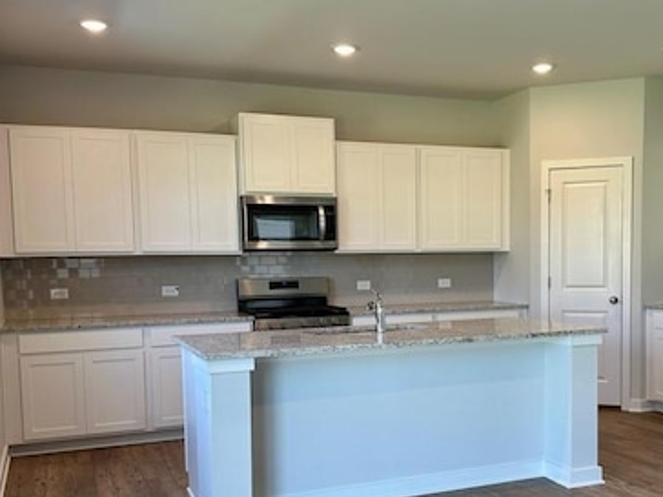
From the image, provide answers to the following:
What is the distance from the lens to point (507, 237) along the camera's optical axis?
662cm

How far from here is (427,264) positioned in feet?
22.2

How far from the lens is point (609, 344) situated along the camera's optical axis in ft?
19.7

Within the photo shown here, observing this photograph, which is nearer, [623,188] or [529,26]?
[529,26]

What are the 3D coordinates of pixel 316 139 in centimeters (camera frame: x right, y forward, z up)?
(-10, 598, 83)

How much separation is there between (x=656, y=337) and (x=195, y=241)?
12.0ft

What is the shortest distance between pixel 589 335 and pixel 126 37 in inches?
132

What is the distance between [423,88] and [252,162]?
5.44ft

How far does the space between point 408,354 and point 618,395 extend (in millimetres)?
2847

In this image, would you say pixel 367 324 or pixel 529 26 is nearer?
pixel 529 26

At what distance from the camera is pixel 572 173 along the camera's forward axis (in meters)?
6.18

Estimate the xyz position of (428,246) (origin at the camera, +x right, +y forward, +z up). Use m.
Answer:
(0.83, 6.42, 0.01)

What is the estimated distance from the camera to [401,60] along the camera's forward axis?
5.51 metres

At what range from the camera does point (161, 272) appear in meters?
6.03

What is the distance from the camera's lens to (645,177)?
233 inches

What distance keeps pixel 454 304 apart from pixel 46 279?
3.19 m

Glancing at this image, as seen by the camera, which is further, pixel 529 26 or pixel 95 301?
pixel 95 301

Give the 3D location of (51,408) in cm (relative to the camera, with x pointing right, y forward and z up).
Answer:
(-183, 522, -107)

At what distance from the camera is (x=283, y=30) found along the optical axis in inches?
188

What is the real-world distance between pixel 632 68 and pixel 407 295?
2.62m

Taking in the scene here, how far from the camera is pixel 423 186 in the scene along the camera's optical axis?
6.40 meters
